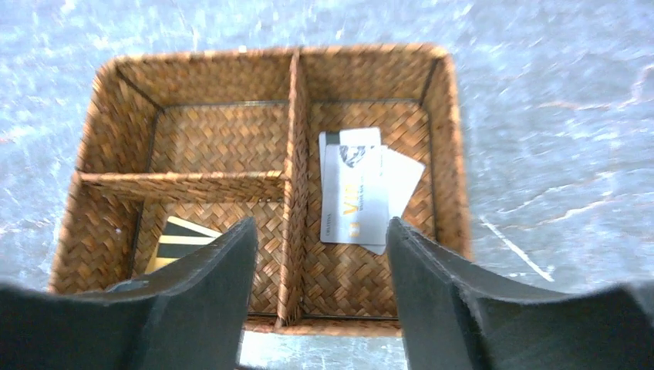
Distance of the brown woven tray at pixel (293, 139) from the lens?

22.5cm

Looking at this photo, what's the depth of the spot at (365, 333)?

20.2cm

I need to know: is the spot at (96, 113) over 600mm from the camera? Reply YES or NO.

NO

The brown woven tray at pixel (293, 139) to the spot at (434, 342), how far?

16.4cm

